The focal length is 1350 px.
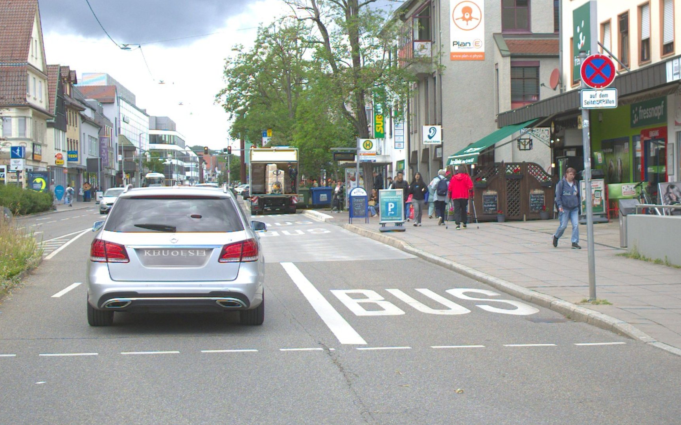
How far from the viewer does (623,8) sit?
41656 mm

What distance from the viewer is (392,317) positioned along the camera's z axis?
15.2 metres

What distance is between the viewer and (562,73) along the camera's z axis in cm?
5754

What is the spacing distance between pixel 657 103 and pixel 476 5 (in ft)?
72.9

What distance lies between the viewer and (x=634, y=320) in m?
14.1

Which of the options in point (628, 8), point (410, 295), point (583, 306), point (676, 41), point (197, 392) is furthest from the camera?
point (628, 8)

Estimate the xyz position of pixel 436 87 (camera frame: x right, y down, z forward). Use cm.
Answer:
(464, -604, 6537)

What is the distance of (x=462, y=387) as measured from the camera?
1011cm

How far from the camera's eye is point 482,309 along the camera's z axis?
16.2 meters

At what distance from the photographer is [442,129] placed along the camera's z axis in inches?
2315

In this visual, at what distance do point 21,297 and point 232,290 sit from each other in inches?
215

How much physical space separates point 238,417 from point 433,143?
58457mm

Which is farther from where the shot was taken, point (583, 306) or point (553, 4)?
point (553, 4)

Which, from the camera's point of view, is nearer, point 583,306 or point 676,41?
point 583,306

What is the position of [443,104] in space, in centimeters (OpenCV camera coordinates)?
(481, -501, 6267)

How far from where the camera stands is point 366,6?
195 feet

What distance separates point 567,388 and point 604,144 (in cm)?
3363

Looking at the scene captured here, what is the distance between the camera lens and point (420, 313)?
15735mm

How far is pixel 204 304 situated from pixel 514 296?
20.8ft

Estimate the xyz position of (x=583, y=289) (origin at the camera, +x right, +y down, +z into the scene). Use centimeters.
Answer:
(324, 101, 1794)

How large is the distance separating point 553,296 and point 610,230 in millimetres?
15684

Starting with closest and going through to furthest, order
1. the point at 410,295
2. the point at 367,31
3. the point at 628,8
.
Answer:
the point at 410,295
the point at 628,8
the point at 367,31

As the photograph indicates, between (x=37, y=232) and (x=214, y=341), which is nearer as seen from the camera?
(x=214, y=341)
